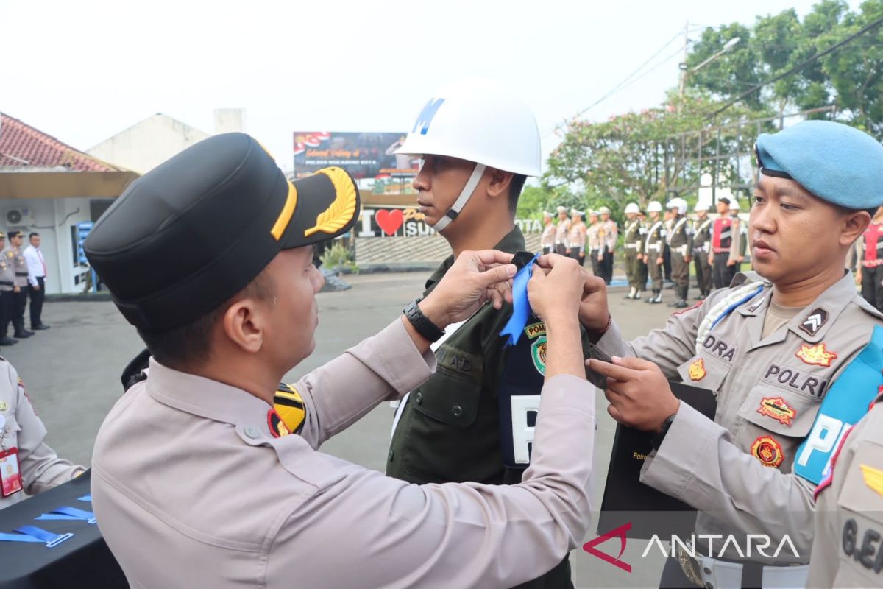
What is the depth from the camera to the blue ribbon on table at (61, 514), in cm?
161.6
